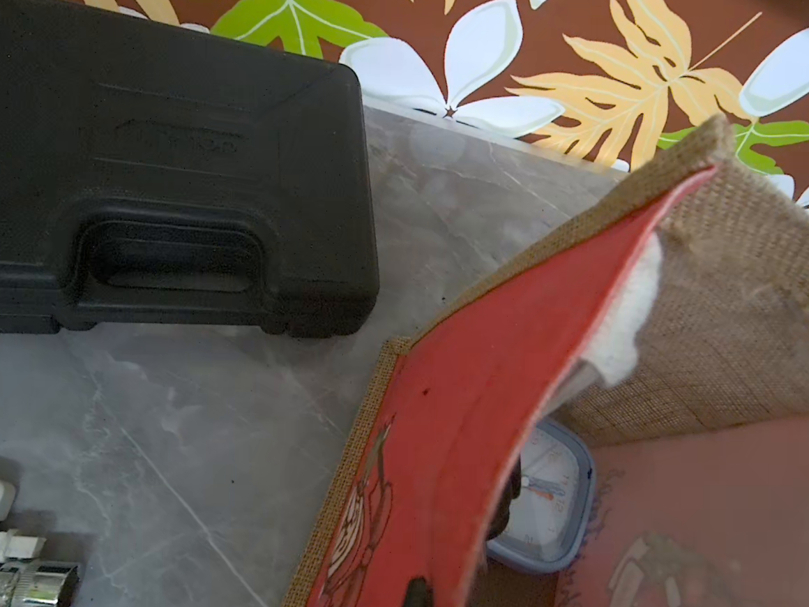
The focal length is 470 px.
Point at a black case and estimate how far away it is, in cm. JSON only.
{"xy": [140, 177], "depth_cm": 26.1}
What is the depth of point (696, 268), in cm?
16.9
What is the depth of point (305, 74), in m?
0.33
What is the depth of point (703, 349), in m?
0.21
